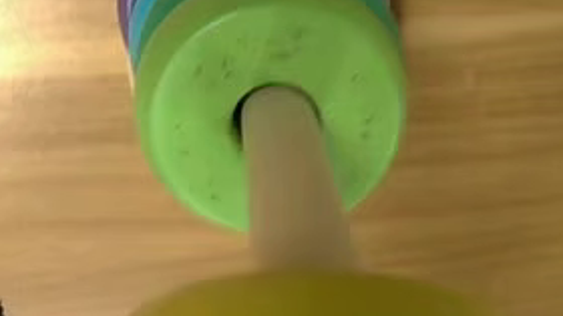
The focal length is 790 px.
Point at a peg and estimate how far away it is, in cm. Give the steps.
Location: (294, 178)
Endpoints: (249, 183), (333, 175)
Apparent size = √((333 − 249)² + (183 − 175)²) = 84 px
True size ≈ 1.3 cm
Distance = focal length × true size ÷ apparent size = 790 × 1.3 ÷ 84 = 12.2 cm
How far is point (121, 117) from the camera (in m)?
0.27
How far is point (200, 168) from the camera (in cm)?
15.1
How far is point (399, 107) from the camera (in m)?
0.15
